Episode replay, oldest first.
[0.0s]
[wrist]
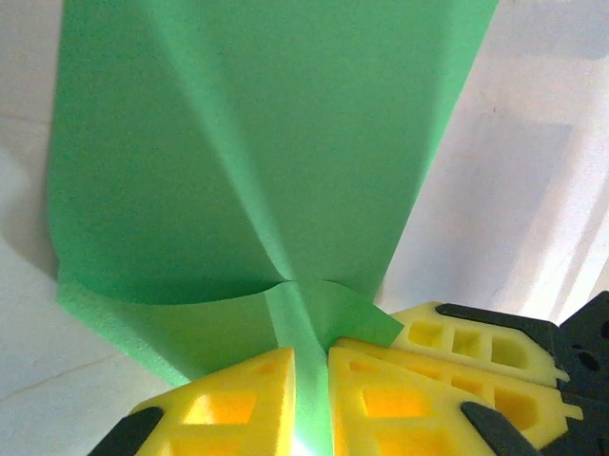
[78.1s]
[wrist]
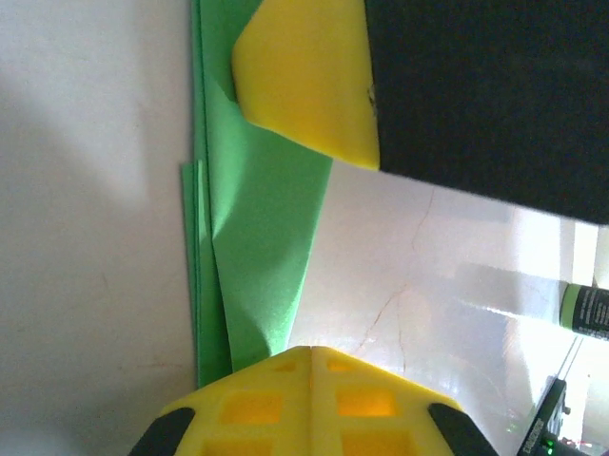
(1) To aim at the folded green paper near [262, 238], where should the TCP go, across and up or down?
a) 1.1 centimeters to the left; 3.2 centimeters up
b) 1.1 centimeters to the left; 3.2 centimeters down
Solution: a
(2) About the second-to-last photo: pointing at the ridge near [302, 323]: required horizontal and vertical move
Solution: 0.2 centimeters to the left; 0.0 centimeters up.
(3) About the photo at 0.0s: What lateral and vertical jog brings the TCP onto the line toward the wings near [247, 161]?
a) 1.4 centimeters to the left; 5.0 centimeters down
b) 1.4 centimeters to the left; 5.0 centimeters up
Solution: b
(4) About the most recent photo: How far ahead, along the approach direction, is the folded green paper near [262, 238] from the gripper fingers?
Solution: 0.7 centimeters.
